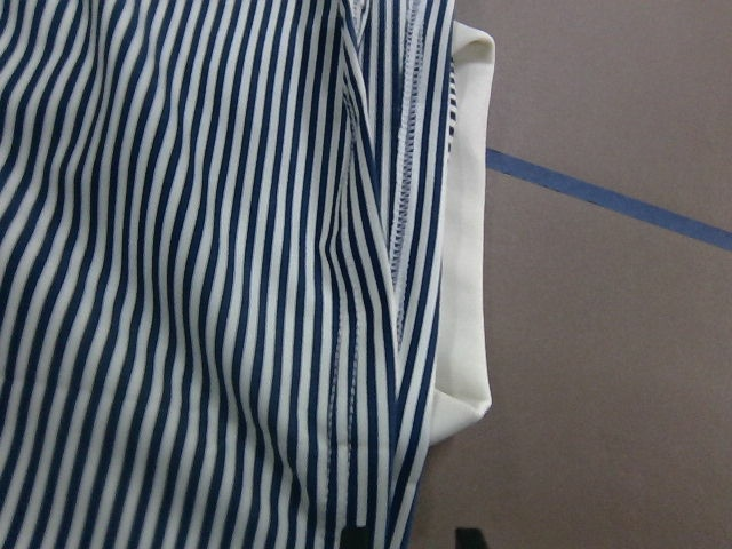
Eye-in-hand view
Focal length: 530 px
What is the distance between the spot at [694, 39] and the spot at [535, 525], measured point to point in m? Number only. 0.278
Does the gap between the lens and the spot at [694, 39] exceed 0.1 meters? Yep
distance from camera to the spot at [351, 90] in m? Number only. 0.204
